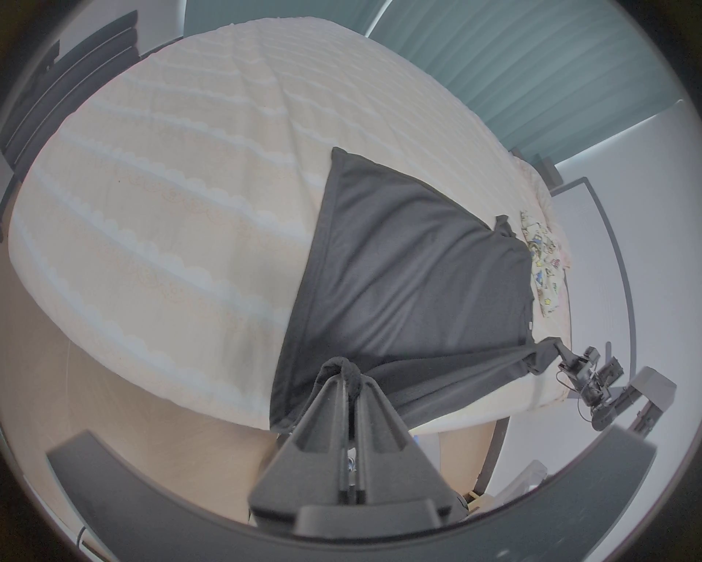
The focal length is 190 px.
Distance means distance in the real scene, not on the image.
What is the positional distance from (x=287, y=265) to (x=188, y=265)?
88 millimetres

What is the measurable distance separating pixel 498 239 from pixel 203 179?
1.723ft

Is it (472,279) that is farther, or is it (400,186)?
(472,279)

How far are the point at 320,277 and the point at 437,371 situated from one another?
0.160m

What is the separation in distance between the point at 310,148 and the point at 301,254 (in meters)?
0.146

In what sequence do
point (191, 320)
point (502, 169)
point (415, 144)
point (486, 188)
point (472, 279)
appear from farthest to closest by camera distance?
point (502, 169) → point (486, 188) → point (415, 144) → point (472, 279) → point (191, 320)

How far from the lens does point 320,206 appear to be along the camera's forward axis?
19.7 centimetres

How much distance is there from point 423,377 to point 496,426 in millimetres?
1447

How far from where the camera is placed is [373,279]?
0.643 ft

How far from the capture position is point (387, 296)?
0.651 ft

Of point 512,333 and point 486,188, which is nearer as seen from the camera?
point 512,333

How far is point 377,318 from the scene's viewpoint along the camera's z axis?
18.8 centimetres

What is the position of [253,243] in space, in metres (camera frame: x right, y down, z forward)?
(-0.087, -0.034, 0.160)

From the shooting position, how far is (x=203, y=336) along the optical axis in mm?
126

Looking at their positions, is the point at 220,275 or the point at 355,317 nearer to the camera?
the point at 220,275

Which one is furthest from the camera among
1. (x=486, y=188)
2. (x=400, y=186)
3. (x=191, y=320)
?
(x=486, y=188)

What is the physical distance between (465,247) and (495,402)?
0.300 meters

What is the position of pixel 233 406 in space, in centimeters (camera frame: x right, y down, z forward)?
(-9.7, 10.4, 12.6)

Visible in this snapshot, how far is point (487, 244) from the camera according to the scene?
332 mm

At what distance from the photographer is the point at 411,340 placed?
0.202 m

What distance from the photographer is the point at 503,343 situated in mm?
299

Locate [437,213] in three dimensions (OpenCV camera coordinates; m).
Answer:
(0.138, -0.107, 0.273)

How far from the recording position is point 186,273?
12.9 cm
